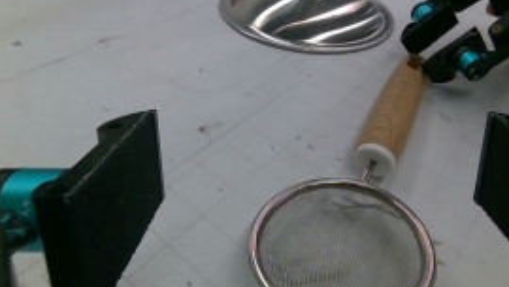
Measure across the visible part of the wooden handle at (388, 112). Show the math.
Real size ≈ 2.4 cm
Opposite edges: (373, 105), (413, 123)
Size in pixels = √((413 − 373)² + (123 − 105)²) = 44 px
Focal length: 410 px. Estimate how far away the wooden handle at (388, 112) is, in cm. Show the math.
Depth = focal length × real size ÷ size in pixels = 410 × 2.4 ÷ 44 = 22.4 cm
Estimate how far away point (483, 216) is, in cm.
19.3
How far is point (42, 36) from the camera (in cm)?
28.3
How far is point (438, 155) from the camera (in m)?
0.224
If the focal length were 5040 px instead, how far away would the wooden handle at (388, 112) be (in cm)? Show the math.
Depth = focal length × real size ÷ size in pixels = 5040 × 2.4 ÷ 44 = 274.9 cm
